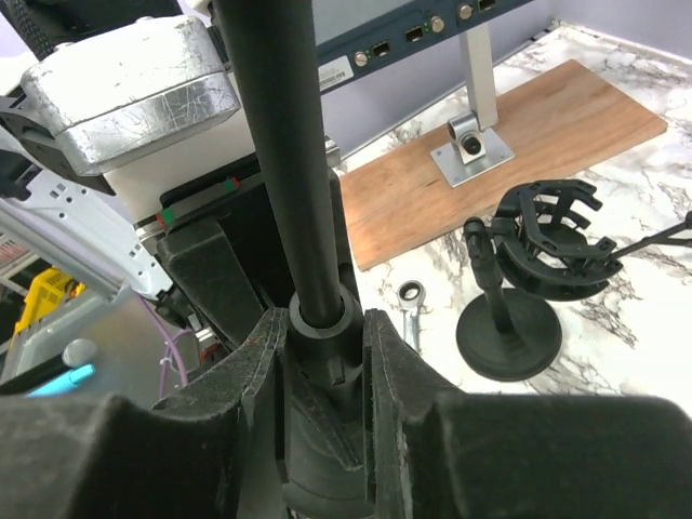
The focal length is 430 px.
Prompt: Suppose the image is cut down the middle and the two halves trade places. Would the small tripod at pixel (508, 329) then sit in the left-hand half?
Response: yes

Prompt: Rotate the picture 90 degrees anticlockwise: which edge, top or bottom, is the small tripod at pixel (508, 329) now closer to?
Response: top

